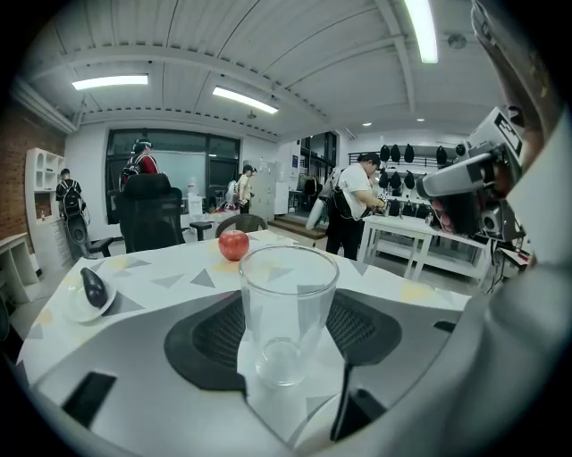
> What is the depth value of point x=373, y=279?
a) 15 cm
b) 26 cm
b
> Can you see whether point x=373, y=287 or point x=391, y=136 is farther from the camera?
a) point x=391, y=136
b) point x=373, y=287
a
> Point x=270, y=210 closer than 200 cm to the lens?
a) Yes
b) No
b
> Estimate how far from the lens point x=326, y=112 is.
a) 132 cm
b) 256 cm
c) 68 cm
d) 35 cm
b
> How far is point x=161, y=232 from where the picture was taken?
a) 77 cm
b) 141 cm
a
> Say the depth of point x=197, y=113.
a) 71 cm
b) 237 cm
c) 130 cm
b
